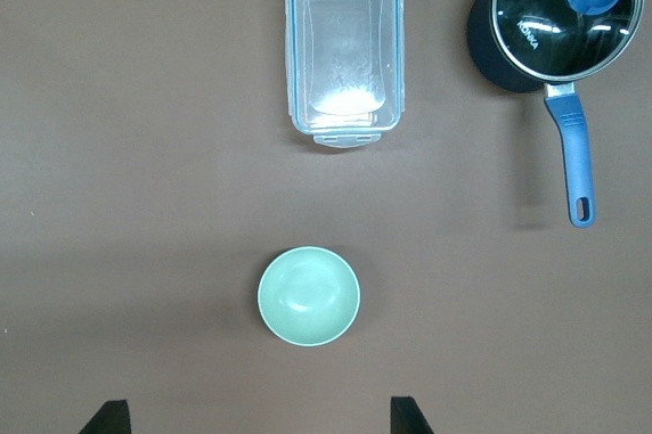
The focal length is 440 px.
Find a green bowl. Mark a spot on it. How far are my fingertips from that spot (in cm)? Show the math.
Where the fingertips would meet: pixel (261, 406), depth ≈ 16.4 cm
Green bowl: pixel (308, 295), depth ≈ 62.0 cm
Forward = object depth − fingertip depth = 62.0 − 16.4 = 45.6 cm
Right of the fingertips ≈ 3.6 cm
Down from the fingertips ≈ 1.0 cm
Straight-line distance = √(forward² + right² + down²) = √(45.6² + 3.6² + 1.0²) = 45.8 cm
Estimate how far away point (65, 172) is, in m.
0.603
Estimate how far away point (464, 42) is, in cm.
58.0
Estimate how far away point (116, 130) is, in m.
0.595
